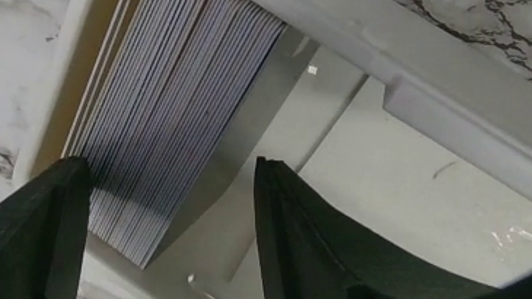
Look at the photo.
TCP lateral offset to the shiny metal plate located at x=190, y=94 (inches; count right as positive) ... 0.2
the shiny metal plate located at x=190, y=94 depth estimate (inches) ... 5.0
